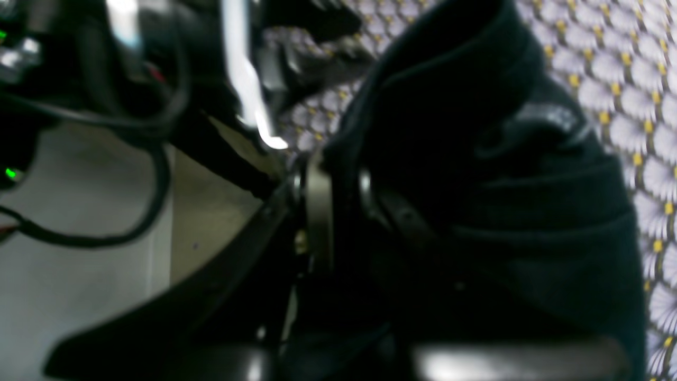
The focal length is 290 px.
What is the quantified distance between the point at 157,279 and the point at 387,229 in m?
1.604

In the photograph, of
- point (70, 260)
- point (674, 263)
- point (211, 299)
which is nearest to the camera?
point (211, 299)

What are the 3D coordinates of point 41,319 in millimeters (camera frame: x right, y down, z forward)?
(-1068, 461, 1022)

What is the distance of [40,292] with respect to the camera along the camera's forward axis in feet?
3.442

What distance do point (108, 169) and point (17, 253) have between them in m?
0.493

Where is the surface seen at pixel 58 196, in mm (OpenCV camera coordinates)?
(-1154, 23, 1180)

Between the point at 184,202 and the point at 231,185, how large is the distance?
1.004 ft

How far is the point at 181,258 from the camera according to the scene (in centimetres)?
140.8

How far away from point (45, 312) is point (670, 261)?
158.8 cm

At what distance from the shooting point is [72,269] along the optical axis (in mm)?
1149

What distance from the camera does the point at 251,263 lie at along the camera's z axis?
0.066m

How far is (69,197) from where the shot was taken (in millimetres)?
1208

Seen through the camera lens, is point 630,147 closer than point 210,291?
No

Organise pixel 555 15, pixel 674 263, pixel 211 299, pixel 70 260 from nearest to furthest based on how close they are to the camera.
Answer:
pixel 211 299, pixel 674 263, pixel 555 15, pixel 70 260

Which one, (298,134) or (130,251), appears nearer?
(298,134)

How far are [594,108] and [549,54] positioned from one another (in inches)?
2.25

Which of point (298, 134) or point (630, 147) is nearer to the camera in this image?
point (630, 147)

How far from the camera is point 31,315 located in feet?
3.296

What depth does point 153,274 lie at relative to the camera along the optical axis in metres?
1.362

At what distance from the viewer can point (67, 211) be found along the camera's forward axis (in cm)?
118.0

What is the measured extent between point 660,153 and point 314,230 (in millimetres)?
235

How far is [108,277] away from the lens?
1.232m

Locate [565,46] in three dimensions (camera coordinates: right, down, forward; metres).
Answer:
(0.180, -0.114, 0.226)
